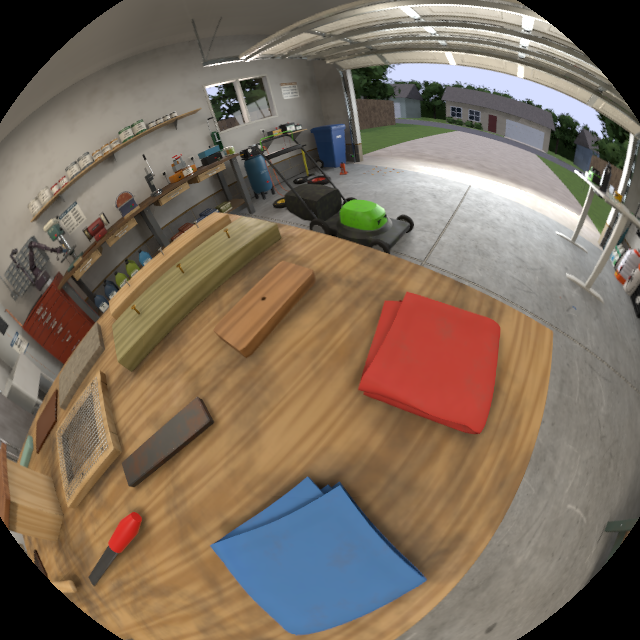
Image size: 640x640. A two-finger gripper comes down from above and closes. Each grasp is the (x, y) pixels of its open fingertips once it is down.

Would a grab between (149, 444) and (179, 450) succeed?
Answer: No

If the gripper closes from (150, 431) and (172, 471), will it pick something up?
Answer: Yes

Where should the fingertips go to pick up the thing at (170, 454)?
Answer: [[157, 429], [172, 467]]

